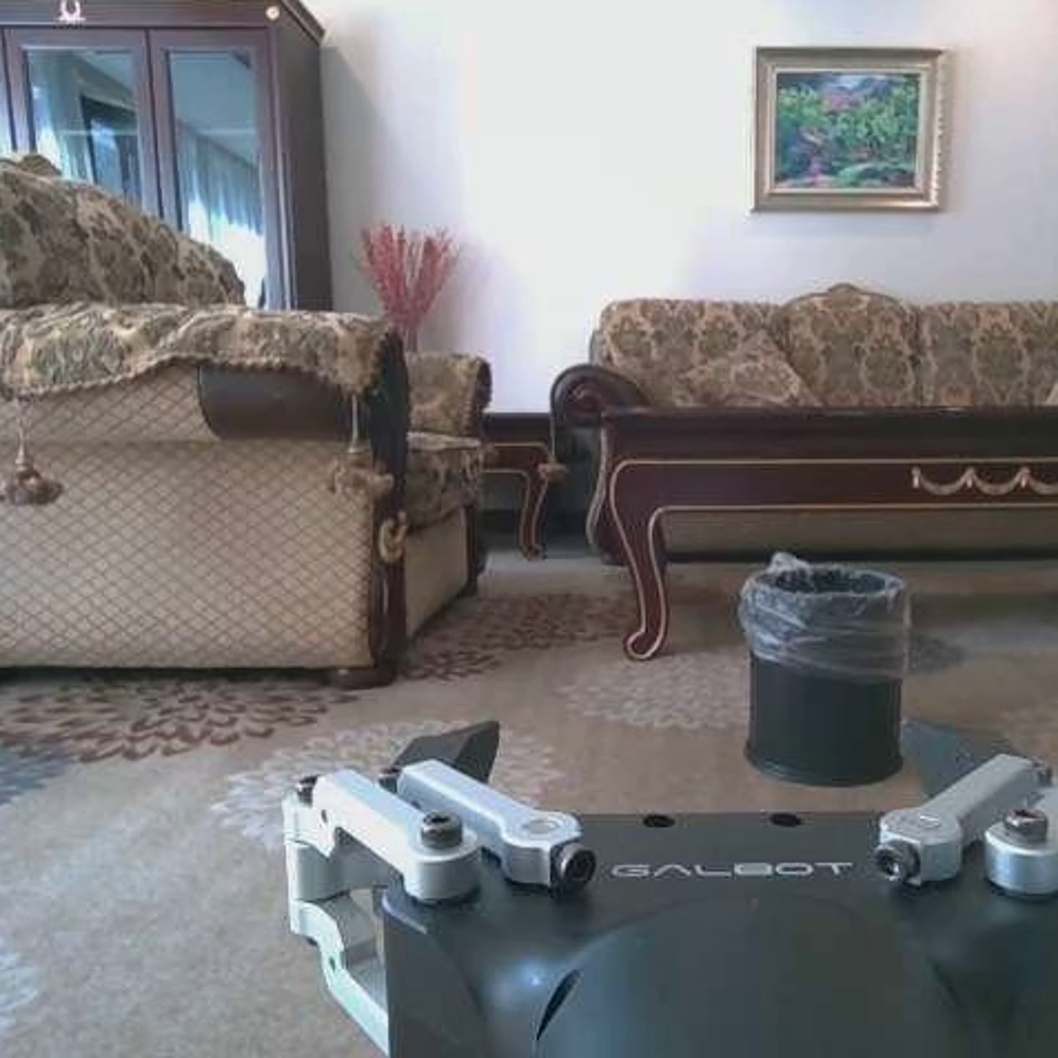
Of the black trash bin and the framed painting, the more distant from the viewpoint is the framed painting.
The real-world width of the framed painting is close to 0.79 m.
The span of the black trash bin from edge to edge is 0.20 m.
